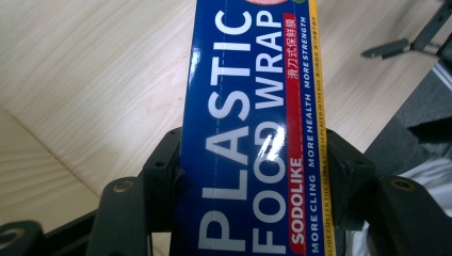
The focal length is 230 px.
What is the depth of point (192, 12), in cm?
28.3
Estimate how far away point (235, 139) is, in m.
0.09
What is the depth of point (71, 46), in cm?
25.9
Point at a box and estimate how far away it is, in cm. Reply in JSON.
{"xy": [253, 207], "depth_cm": 7.9}
